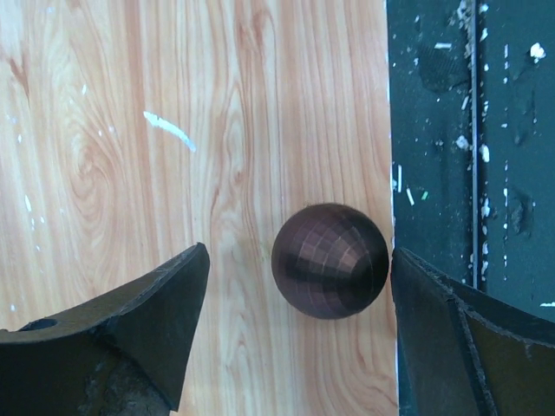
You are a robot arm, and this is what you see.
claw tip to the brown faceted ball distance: 1.8 cm
